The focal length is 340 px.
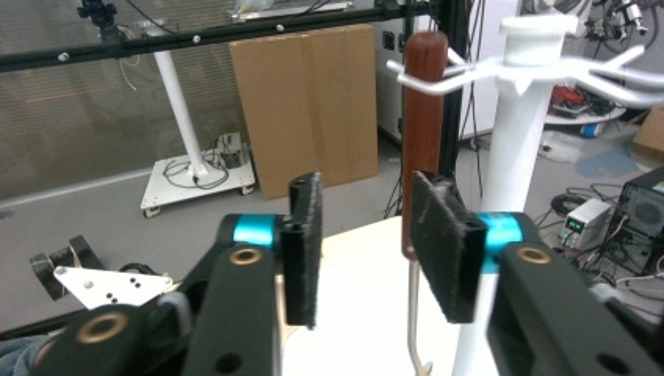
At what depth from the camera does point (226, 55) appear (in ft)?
7.37

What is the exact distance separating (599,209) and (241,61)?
1.73m

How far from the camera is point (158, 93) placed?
7.520ft

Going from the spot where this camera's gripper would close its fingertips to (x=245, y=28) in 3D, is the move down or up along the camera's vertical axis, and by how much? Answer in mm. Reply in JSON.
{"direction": "up", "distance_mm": 478}

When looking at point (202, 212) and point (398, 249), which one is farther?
point (202, 212)

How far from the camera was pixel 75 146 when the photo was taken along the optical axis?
2.29 metres

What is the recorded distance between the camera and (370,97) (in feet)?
6.27

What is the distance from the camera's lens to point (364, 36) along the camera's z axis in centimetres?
174.4

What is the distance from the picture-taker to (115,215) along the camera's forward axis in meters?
2.06

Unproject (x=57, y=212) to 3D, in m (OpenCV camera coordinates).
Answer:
(-1.751, 0.160, 2.148)

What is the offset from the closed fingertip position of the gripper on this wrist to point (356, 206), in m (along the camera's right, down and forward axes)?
(0.126, 0.100, 1.811)

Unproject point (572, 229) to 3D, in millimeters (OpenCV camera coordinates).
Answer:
(1025, 181, 1443)

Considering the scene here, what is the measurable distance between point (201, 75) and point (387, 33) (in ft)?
4.06

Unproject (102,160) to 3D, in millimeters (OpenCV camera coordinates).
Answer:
(-1612, -186, 2373)

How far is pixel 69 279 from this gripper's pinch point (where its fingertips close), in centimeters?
31.6

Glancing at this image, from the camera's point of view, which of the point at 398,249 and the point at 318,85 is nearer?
the point at 398,249

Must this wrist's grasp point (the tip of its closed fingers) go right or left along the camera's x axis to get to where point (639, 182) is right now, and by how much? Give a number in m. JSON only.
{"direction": "right", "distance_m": 1.135}

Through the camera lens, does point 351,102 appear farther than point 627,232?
Yes

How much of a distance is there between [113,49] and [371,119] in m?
1.34

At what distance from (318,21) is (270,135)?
87.6 cm

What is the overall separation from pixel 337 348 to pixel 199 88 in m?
2.20

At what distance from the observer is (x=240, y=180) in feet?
6.92

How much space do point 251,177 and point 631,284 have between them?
1.90 m

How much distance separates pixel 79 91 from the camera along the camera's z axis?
2.15 m

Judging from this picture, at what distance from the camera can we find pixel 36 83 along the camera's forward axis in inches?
81.57

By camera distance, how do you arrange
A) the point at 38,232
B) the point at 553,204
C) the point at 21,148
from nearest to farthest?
the point at 553,204 < the point at 38,232 < the point at 21,148

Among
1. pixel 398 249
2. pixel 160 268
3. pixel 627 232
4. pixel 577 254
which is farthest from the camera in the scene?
pixel 160 268
